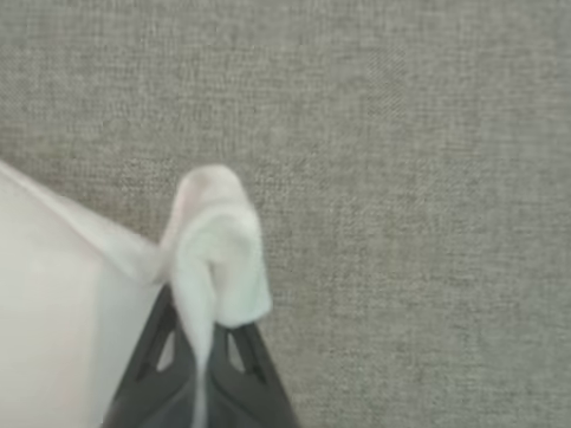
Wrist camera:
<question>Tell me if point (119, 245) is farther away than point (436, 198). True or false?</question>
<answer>false</answer>
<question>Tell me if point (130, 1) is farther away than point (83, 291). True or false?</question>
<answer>true</answer>
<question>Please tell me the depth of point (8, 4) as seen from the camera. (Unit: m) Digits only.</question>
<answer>0.140</answer>
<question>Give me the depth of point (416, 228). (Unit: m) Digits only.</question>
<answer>0.151</answer>
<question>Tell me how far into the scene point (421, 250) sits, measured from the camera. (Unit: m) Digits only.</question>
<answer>0.150</answer>
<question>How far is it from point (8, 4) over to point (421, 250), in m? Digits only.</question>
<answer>0.121</answer>
